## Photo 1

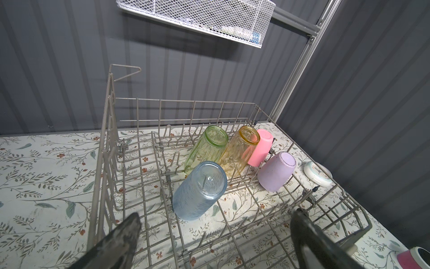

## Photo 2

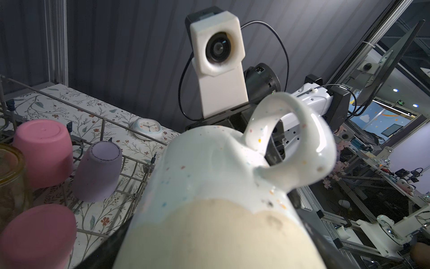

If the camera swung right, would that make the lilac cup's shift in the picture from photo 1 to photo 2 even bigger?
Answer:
yes
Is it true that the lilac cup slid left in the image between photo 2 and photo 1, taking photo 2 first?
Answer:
no
